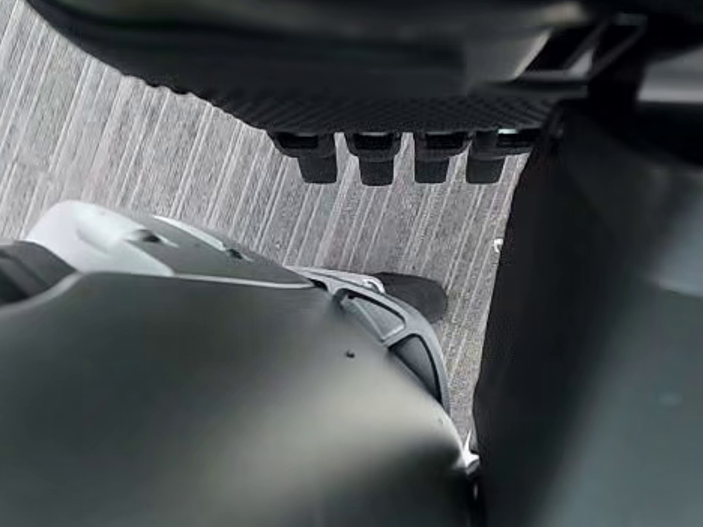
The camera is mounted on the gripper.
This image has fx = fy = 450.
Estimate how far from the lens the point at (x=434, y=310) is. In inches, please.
around 24.3 inches
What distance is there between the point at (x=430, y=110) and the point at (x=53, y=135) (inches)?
around 29.9 inches
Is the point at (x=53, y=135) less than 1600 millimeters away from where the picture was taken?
yep
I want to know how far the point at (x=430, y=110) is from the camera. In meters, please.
around 0.070 meters
